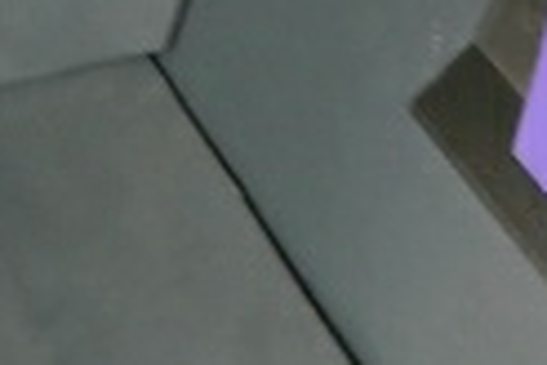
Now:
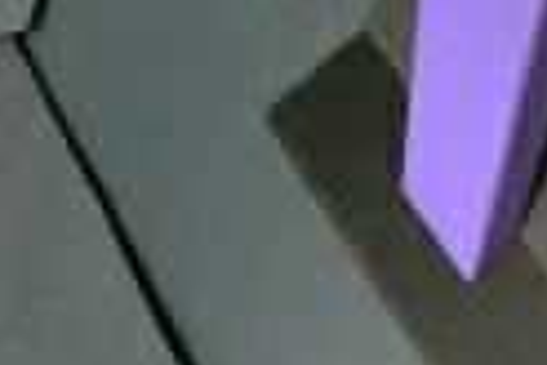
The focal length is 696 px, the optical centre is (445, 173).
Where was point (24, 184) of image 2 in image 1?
[172, 172]
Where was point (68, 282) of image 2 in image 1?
[216, 247]
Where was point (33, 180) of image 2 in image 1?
[178, 168]
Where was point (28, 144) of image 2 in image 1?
[171, 140]
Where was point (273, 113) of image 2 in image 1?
[417, 103]
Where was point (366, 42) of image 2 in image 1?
[475, 51]
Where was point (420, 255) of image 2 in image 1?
[528, 197]
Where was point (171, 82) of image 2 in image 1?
[300, 86]
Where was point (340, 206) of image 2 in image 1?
[470, 166]
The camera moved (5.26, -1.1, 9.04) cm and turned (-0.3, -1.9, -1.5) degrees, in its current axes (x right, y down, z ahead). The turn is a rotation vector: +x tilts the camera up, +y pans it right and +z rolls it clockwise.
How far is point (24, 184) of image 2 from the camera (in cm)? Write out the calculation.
In image 1: (172, 172)
Lens distortion: small
Without the rotation = (172, 172) rotated by (0.3, 1.9, 1.5) degrees = (198, 162)
Disparity in x = 198 - 24 = 174 px
Pixels from centre = 198 - 445 = -247 px
Depth = (focal length * move right - pixels from centre * move ahead) / disparity = (696 * 5.26 - (-247) * 9.04) / 174 = (3660.96 - (-2232.88)) / 174 = 5893.84 / 174 = 33.9 cm
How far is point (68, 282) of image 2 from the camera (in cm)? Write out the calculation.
In image 1: (216, 247)
Lens distortion: small, but non-square pixels can throw off triangulation
Depth by eye ~ 31.6 cm
